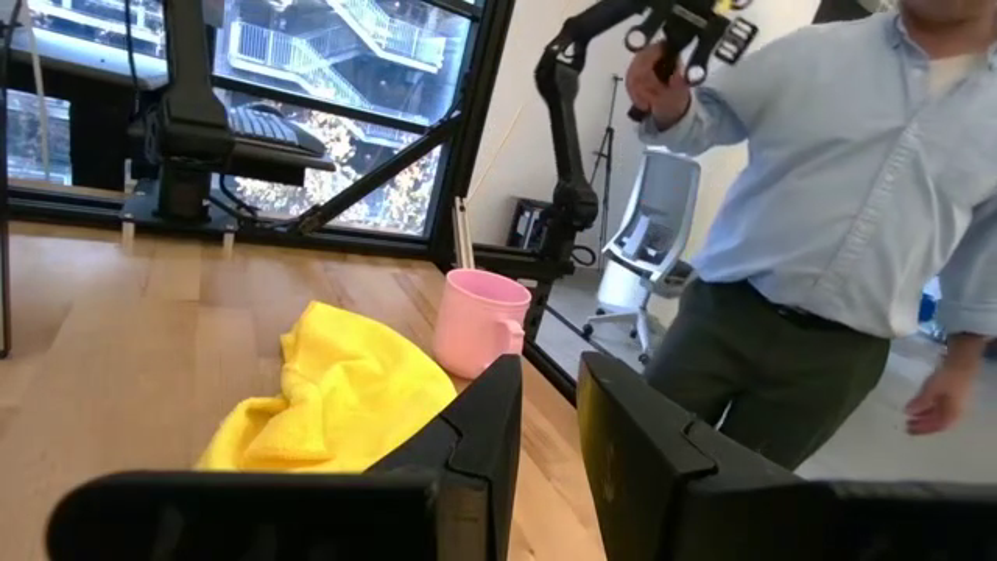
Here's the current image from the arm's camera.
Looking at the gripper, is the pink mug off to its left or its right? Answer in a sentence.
Compared with the jaws, the pink mug is off to the left.
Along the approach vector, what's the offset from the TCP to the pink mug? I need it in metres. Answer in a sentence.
Along the gripper's pointing direction, the pink mug lies ahead of the fingertips by 0.341 m.
